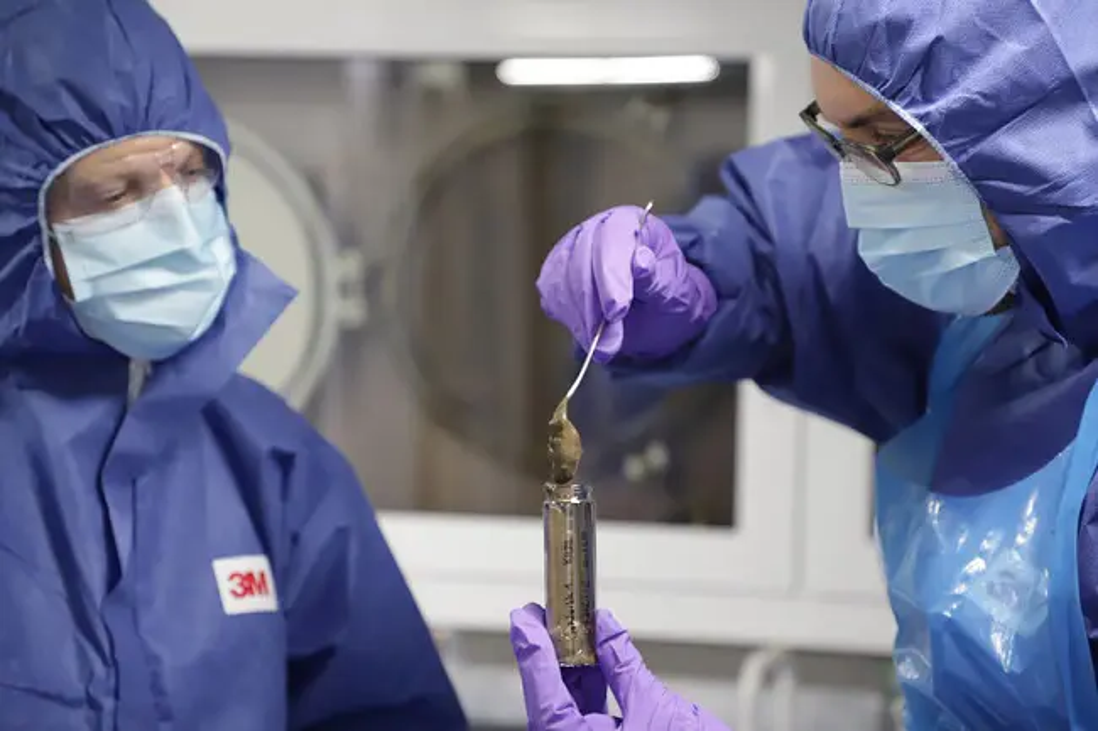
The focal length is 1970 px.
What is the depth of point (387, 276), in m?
2.099
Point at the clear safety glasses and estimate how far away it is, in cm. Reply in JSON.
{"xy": [132, 186], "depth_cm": 145.3}
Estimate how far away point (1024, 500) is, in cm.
132.8
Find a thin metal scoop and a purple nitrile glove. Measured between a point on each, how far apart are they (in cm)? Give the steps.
Thin metal scoop: at (559, 414), depth: about 128.8 cm
Purple nitrile glove: at (625, 287), depth: about 137.1 cm
Gap across the image: about 9.8 cm
Depth gap = 137.1 - 128.8 = 8.3 cm
Straight-line distance = sqrt(gap across the image^2 + depth gap^2) = sqrt(9.8^2 + 8.3^2) = 12.8 cm
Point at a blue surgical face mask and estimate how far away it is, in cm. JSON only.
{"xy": [149, 272], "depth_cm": 145.5}
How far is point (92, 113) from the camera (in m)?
1.430
